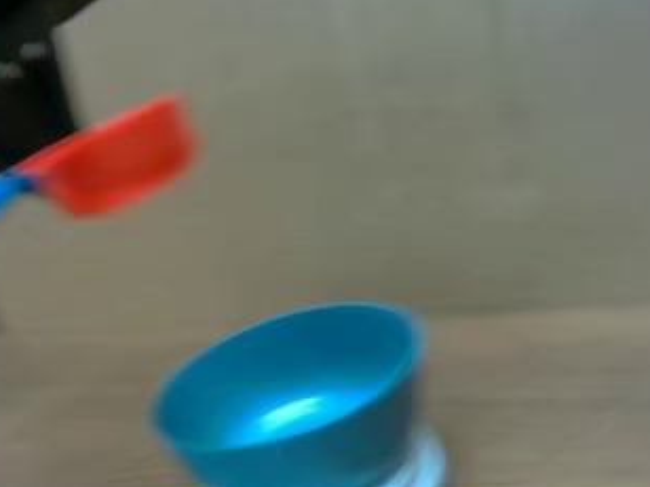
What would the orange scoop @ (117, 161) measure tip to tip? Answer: 59 millimeters
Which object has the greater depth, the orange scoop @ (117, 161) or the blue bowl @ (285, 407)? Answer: The blue bowl
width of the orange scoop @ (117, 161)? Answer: 30 millimeters
